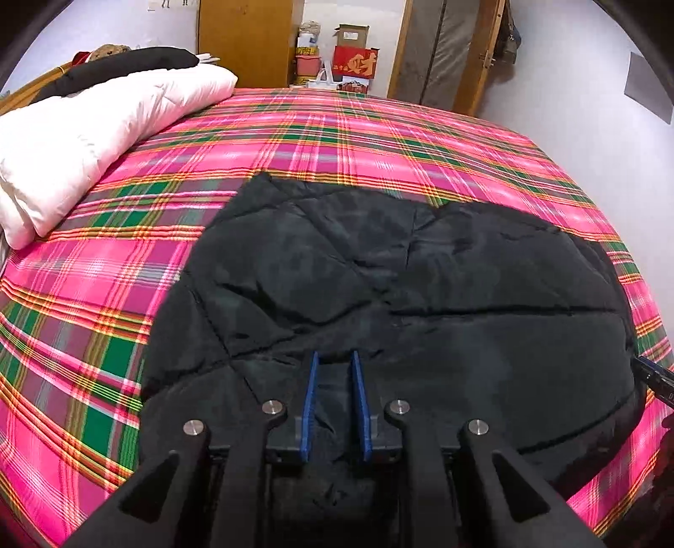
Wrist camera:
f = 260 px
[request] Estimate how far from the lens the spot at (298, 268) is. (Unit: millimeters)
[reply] Estimated at 135 mm.
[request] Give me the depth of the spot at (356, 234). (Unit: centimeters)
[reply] 15.6 cm or so.
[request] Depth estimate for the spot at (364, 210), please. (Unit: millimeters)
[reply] The camera is 168 mm from the spot at (364, 210).
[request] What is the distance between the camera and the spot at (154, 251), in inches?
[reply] It's 9.9 in away.
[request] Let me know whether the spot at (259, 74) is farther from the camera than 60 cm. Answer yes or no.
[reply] yes
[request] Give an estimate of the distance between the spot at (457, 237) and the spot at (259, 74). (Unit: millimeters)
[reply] Looks like 2337 mm.
